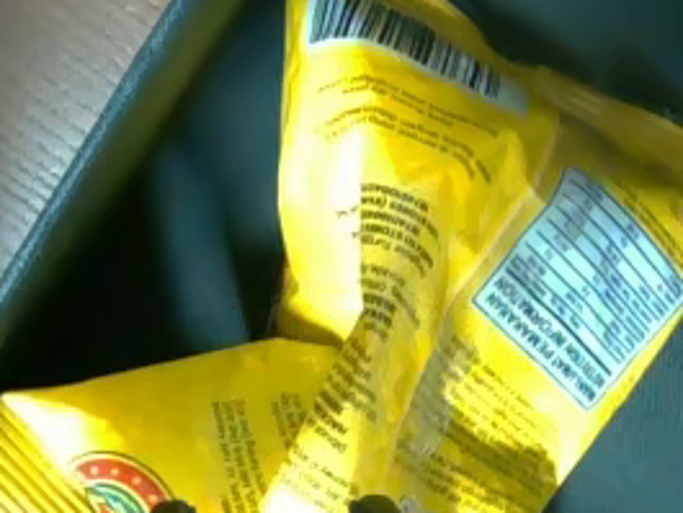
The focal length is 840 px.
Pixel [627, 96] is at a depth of 18.0 cm.
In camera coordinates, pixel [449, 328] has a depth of 14.7 cm.
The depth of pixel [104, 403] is 13.3 cm.
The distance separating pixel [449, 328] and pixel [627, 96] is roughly 6.9 cm.
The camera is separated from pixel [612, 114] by 17.2 cm.
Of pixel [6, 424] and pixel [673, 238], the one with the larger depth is pixel [673, 238].
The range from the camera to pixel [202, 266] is 18.4 cm.
